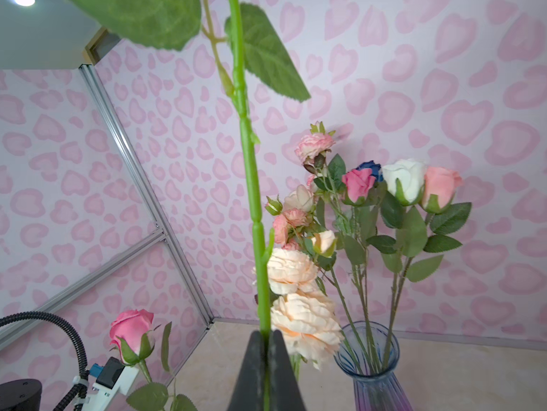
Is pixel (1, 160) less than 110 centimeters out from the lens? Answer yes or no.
Yes
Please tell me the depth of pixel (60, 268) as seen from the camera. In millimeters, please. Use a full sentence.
The distance from the camera to pixel (60, 268) is 621 millimeters.
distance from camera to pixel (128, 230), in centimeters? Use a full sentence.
In this image, the depth of pixel (128, 230) is roughly 79.0 centimeters.
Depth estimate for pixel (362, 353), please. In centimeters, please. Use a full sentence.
Pixel (362, 353) lies at roughly 41.5 centimeters from the camera.
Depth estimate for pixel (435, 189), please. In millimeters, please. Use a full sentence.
Measured from the camera, pixel (435, 189) is 329 millimeters away.
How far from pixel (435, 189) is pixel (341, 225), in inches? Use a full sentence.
Measured in 3D, the distance from pixel (341, 225) to pixel (435, 189) is 6.2 inches.
